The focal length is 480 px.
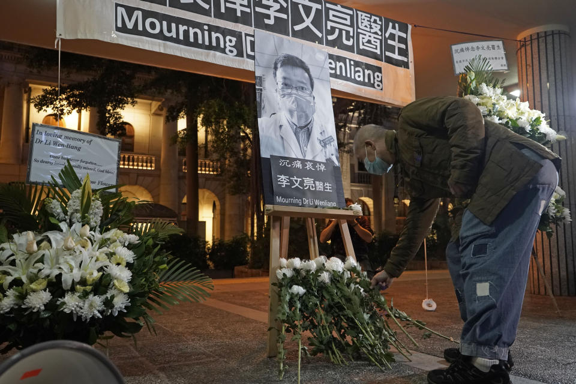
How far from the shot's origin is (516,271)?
2.28 metres

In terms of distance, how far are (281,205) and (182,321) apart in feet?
6.91

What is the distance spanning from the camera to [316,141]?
147 inches

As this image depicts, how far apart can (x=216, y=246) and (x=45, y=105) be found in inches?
264

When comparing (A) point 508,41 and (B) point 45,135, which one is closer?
(B) point 45,135

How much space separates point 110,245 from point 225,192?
2167cm

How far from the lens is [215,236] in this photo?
25.1 metres

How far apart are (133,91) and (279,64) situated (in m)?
10.2

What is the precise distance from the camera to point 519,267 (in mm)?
2297

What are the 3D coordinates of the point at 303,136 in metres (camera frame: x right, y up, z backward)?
(0.12, 0.42, -3.65)

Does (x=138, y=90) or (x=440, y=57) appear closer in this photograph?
(x=440, y=57)

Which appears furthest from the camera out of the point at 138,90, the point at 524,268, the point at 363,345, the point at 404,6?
the point at 138,90

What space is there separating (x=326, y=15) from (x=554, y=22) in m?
4.19

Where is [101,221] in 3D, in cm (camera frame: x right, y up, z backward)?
(-104, -16, -268)

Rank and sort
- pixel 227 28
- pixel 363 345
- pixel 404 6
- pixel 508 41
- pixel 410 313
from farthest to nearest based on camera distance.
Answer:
1. pixel 508 41
2. pixel 404 6
3. pixel 410 313
4. pixel 227 28
5. pixel 363 345

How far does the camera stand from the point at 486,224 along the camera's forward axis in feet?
7.53

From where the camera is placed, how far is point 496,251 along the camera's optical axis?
2.29 metres

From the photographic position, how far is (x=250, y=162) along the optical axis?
15.0 metres

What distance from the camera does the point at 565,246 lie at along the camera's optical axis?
270 inches

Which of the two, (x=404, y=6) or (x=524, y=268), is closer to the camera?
(x=524, y=268)

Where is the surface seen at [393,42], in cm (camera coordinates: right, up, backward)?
(123, 173, -556)

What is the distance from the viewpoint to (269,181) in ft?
10.9

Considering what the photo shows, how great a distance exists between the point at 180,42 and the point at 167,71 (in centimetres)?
1007
